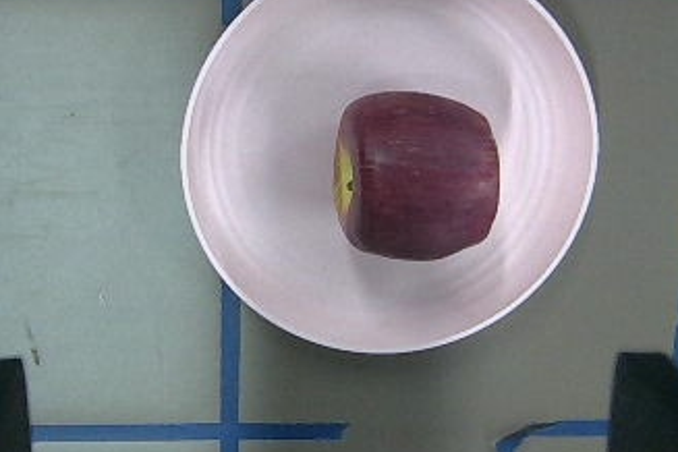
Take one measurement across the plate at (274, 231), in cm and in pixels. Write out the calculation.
Real span ≈ 19.7 cm
Opposite edges: (181, 151), (598, 151)
Span in pixels = 598 − 181 = 417 px
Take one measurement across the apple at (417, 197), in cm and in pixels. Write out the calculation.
Real span ≈ 7.3 cm
Opposite edges: (417, 92), (417, 260)
Span in pixels = 260 − 92 = 168 px
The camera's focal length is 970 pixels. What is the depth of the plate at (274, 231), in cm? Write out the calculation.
Depth = focal length × real span / span in pixels = 970 × 19.7 / 417 = 45.8 cm
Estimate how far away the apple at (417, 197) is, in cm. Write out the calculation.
Depth = focal length × real span / span in pixels = 970 × 7.3 / 168 = 42.1 cm
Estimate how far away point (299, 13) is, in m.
0.455
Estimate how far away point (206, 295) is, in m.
0.502
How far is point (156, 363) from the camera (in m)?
0.510
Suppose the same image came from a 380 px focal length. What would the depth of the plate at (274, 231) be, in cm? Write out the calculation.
Depth = focal length × real span / span in pixels = 380 × 19.7 / 417 = 18.0 cm
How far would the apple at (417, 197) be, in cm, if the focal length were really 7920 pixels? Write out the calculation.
Depth = focal length × real span / span in pixels = 7920 × 7.3 / 168 = 344.1 cm
